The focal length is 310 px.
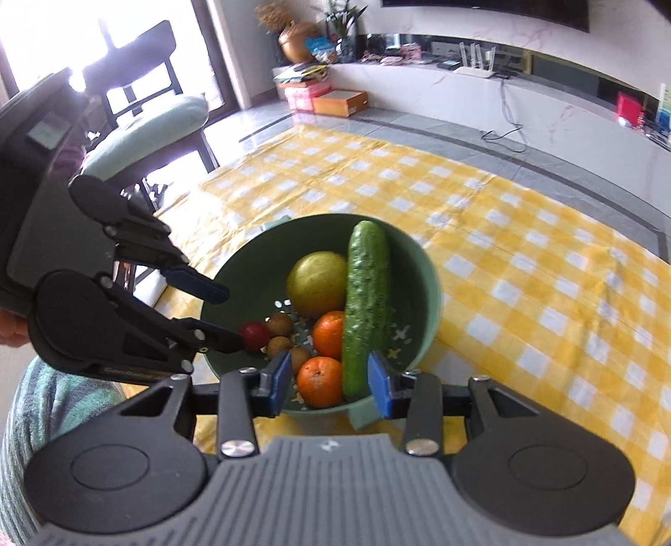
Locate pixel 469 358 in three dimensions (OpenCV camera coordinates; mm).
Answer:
(128, 70, 265)

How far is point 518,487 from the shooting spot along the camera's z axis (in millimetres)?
39

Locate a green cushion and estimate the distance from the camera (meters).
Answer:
(146, 130), 0.725 meters

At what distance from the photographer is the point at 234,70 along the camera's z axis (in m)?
2.090

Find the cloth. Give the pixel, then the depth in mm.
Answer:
(524, 251), 333 mm

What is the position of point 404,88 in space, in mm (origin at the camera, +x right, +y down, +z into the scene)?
(430, -1130, 1548)

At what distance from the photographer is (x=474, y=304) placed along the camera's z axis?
0.301 meters

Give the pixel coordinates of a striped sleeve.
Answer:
(50,395)

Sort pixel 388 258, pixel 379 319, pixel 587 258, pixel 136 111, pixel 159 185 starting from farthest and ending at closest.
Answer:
pixel 159 185
pixel 136 111
pixel 587 258
pixel 388 258
pixel 379 319

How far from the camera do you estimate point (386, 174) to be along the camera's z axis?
485mm

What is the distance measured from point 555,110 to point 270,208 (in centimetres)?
143.9

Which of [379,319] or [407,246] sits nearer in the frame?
[379,319]

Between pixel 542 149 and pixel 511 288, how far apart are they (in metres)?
1.409

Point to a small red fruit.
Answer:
[256,334]

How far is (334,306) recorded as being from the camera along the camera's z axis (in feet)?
0.939

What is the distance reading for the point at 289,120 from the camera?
1.921 meters

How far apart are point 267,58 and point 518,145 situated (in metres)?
2.145

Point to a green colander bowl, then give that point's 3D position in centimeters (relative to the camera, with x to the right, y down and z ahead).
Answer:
(413, 273), at (7.2, -0.8, 26.7)

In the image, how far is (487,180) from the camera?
43.5 centimetres

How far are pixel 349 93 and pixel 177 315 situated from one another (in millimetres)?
1906

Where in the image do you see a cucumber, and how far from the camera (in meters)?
(367, 303), 0.243 meters

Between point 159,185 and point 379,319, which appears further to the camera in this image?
point 159,185

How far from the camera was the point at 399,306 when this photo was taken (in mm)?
299
